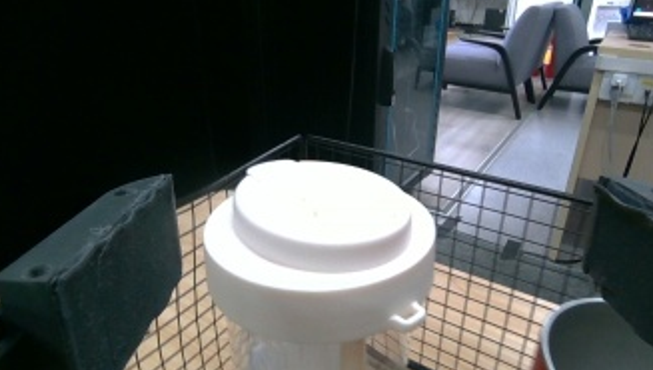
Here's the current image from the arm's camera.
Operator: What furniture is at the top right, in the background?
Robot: There are grey upholstered chairs with dark armrests and legs.
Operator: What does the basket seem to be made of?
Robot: The basket seems to be made of thin black metal wire.
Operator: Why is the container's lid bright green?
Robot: The container's lid is actually white, not green.
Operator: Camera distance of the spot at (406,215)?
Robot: approx. 0.15 meters
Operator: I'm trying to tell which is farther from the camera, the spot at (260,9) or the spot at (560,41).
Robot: the spot at (560,41)
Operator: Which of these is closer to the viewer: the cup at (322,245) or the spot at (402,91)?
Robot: the cup at (322,245)
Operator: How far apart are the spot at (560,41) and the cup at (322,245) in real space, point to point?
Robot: approx. 3.58 meters
